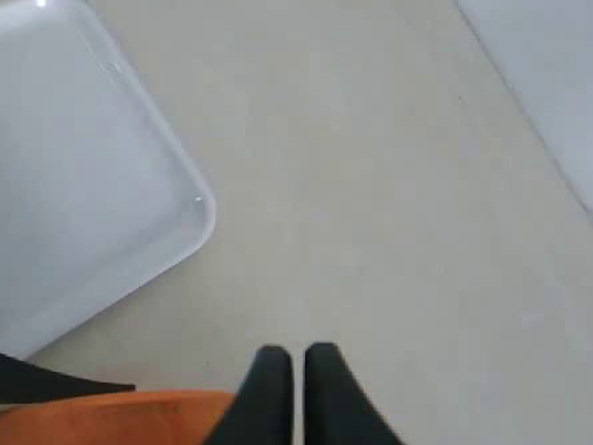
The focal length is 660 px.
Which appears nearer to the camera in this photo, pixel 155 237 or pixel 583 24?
pixel 155 237

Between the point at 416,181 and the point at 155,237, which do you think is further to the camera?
the point at 416,181

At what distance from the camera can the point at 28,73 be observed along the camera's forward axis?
0.446 m

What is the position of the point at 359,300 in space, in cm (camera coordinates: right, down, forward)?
(4.8, 6.0, 50.0)

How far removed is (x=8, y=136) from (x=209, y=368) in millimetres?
200

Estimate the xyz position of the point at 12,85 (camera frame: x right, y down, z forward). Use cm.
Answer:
(-18.7, -9.0, 43.9)

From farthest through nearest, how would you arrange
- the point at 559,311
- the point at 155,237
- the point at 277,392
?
1. the point at 559,311
2. the point at 155,237
3. the point at 277,392

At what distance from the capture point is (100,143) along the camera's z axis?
0.452 m

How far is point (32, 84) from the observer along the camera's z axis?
0.445 meters

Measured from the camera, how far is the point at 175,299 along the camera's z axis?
0.446m

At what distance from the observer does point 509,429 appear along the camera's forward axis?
1.703ft

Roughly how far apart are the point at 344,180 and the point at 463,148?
0.127 meters

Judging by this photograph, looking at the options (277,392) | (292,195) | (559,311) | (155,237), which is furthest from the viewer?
(559,311)

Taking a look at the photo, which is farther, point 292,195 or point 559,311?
point 559,311

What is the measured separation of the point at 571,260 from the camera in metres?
0.591

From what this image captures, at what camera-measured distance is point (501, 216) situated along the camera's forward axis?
0.575 meters

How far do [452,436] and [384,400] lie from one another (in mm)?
62

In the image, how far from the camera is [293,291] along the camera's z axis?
482 mm

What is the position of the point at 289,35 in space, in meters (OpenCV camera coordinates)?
(-0.005, -0.155, 0.543)

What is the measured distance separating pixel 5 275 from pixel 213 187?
0.489 ft

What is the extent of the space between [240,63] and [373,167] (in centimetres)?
13.6

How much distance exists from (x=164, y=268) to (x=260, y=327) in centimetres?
7.9

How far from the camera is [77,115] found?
0.451 meters
